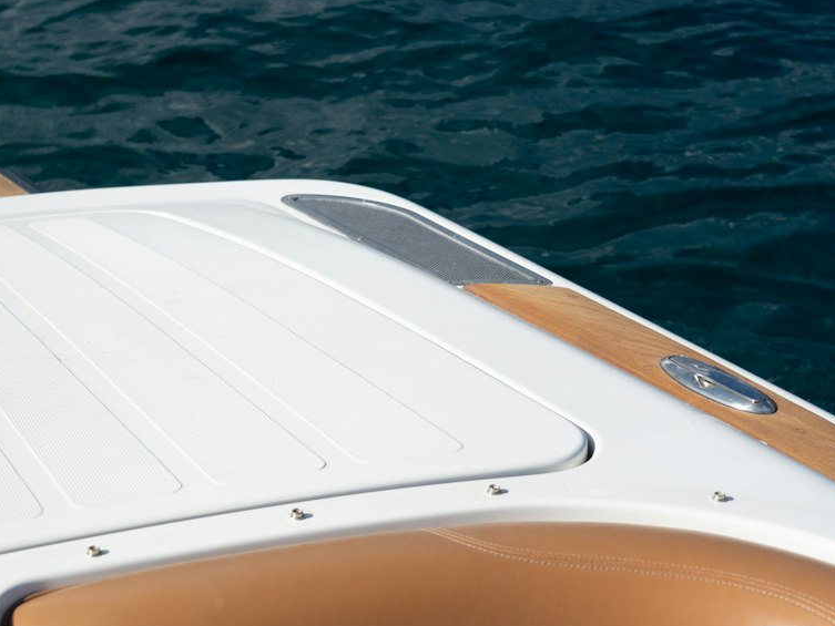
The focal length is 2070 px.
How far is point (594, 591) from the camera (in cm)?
201.4
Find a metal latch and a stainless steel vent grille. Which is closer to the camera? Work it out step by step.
Metal latch: at (715, 385), depth ≈ 246.5 cm
Stainless steel vent grille: at (414, 239), depth ≈ 282.1 cm
Compare the depths: 246.5 < 282.1
Closer: metal latch
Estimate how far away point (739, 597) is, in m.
2.022
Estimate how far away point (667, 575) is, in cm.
202.8
